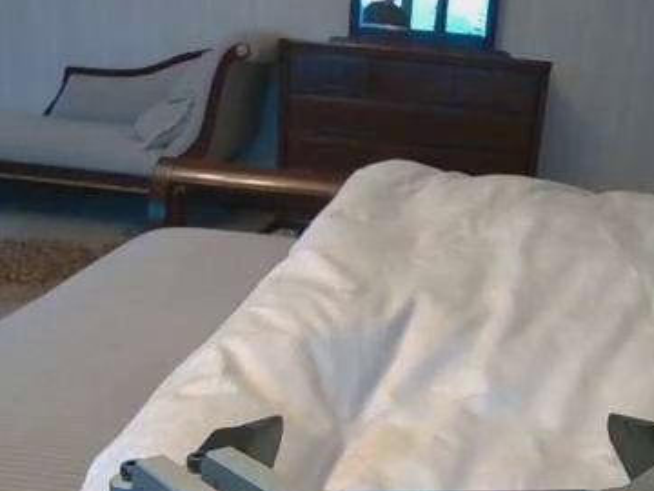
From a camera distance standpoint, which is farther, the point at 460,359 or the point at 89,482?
the point at 460,359

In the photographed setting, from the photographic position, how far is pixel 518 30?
3.346m

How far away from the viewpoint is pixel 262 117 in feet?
11.370

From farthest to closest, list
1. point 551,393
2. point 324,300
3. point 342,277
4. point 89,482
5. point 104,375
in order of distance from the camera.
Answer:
point 104,375, point 342,277, point 324,300, point 551,393, point 89,482

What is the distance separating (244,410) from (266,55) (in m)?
2.658

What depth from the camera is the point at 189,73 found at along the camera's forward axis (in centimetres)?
312.1

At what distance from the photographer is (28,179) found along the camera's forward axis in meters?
3.156

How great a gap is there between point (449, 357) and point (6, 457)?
1.593ft

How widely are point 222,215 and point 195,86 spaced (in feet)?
1.913

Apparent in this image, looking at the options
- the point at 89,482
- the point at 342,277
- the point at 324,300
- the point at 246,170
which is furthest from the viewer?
the point at 246,170

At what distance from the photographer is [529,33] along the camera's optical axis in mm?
3342

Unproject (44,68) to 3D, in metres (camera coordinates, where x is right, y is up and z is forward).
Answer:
(-1.404, 0.887, 3.787)

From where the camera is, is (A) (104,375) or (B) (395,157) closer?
(A) (104,375)

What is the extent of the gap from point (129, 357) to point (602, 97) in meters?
2.952

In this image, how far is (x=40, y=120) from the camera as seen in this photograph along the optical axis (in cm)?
351.3

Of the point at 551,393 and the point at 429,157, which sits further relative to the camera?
the point at 429,157

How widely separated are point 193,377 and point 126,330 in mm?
595

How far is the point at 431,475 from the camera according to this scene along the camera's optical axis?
0.500 meters

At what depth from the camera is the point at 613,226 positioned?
1.187m

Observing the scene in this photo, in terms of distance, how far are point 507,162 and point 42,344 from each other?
2.345 meters

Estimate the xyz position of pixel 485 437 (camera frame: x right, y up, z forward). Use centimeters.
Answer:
(12.5, -15.1, 55.0)

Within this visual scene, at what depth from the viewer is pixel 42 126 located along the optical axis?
3.366 meters

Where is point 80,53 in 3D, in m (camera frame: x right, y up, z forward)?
(-1.211, 0.951, 3.735)
